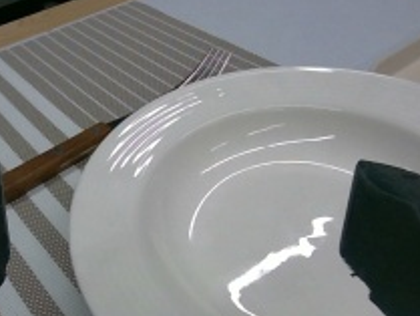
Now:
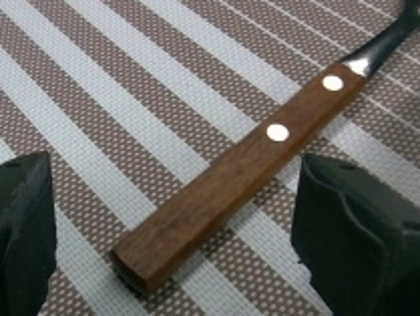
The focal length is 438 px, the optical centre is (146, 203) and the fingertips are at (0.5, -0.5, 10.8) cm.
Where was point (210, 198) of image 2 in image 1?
[16, 178]
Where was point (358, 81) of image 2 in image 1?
[108, 129]
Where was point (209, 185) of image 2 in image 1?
[18, 171]
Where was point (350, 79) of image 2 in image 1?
[103, 128]
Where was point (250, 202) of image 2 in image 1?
[41, 185]
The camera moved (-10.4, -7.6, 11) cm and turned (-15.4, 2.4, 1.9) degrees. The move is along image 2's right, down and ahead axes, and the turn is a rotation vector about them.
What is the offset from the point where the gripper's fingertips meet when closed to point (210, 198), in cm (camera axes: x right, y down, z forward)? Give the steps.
Match in image 1: (16, 178)
Lens distortion: small
With the camera's turn undone = (16, 178) rotated by (15.4, -2.4, -1.9) degrees = (-15, 59)
Disparity in x = -15 - 210 = -225 px
Pixels from centre = -15 - 146 = -161 px
Depth = (focal length * move right - pixels from centre * move ahead) / disparity = (438 * (-10.4) - (-161) * 11) / (-225) = (-4555.2 - (-1771)) / (-225) = -2784.2 / (-225) = 12.4 cm
Right of the camera = (x - centre x) * depth / focal length = (210 - 146) * 12.4 / 438 = 1.8 cm
Down from the camera = (y - centre y) * depth / focal length = (198 - 203) * 12.4 / 438 = -0.1 cm
Offset = (right, down, depth) - fingertips = (1.8, -0.1, 12.4) - (0.5, -0.5, 10.8) = (1.3, 0.4, 1.6) cm
Between the fingers? maybe
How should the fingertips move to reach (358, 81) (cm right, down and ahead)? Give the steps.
Match in image 1: (108, 129)
Lens distortion: small
With the camera's turn undone = (108, 129) rotated by (15.4, -2.4, -1.9) degrees = (80, 0)
Disparity in x = 80 - 358 = -278 px
Pixels from centre = 80 - 146 = -66 px
Depth = (focal length * move right - pixels from centre * move ahead) / disparity = (438 * (-10.4) - (-66) * 11) / (-278) = (-4555.2 - (-726)) / (-278) = -3829.2 / (-278) = 13.8 cm
Right of the camera = (x - centre x) * depth / focal length = (358 - 146) * 13.8 / 438 = 6.7 cm
Down from the camera = (y - centre y) * depth / focal length = (81 - 203) * 13.8 / 438 = -3.8 cm
Offset = (right, down, depth) - fingertips = (6.7, -3.8, 13.8) - (0.5, -0.5, 10.8) = (6.2, -3.3, 3.0) cm
Between the fingers? no
